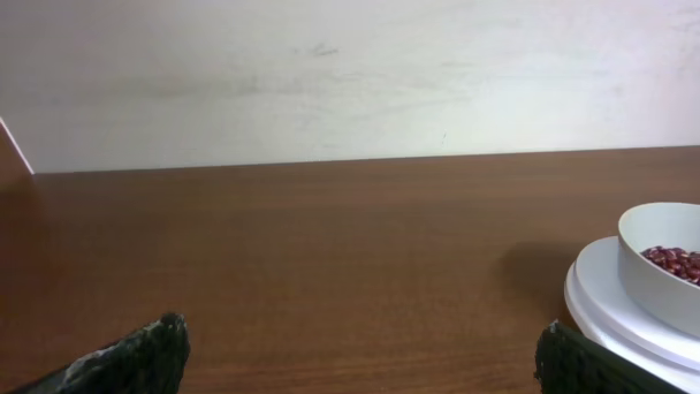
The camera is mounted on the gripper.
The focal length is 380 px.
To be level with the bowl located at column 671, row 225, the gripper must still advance 20 cm.
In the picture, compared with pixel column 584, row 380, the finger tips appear higher.
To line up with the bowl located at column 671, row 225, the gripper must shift right.
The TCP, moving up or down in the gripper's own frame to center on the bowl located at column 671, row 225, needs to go 8 cm down.
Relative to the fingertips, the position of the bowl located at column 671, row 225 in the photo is higher.
